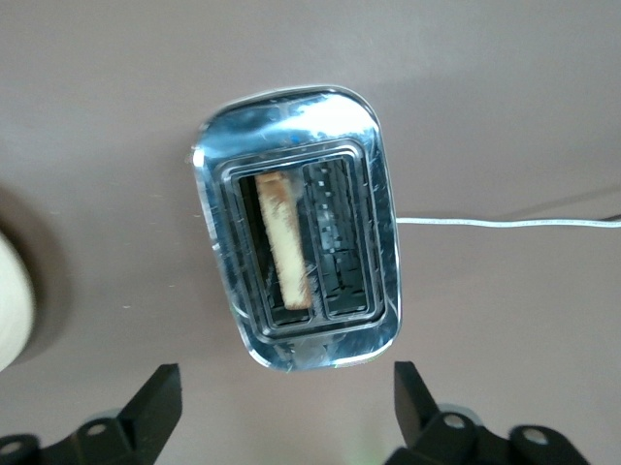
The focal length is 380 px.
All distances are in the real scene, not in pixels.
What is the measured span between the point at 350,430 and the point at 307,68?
55.3 centimetres

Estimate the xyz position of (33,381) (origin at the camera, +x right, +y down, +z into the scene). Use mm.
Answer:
(-423, 223, 563)

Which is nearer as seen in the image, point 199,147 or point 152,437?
point 152,437

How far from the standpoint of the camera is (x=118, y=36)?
1.372 ft

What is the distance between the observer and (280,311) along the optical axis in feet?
1.113

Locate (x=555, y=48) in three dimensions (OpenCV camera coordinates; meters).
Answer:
(0.286, -0.219, 0.439)

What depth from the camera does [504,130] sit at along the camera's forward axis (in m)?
0.467

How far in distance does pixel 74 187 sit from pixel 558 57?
24.15 inches

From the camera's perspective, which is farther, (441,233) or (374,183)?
(441,233)

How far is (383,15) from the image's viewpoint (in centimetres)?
42.2

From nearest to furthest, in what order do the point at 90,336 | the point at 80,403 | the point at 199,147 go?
1. the point at 199,147
2. the point at 90,336
3. the point at 80,403

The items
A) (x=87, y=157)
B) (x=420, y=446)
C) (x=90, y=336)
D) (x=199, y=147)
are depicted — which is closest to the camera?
(x=420, y=446)

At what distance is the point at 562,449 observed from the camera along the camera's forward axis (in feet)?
0.302

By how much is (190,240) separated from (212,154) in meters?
0.236

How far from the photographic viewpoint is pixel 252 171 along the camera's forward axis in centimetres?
29.4

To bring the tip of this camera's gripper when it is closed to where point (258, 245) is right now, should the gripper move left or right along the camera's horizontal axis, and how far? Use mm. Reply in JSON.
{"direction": "left", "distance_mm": 35}

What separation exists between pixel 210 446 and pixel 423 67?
2.130ft

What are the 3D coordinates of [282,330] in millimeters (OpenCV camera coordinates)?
(-27, 88, 343)

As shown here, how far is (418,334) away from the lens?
56.0cm

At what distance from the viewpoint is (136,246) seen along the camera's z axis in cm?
49.9

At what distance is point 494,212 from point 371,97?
226mm

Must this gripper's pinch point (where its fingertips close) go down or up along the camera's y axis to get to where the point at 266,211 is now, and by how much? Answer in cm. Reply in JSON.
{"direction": "up", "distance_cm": 7.8}

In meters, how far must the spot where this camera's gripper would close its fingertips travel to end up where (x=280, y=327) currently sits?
0.181

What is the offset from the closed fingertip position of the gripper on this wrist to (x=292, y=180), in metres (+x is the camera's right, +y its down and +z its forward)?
(-0.005, -0.102, 0.135)

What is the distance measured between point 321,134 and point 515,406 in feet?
1.924

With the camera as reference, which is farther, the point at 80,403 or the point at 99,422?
the point at 80,403

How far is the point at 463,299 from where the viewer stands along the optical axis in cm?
54.3
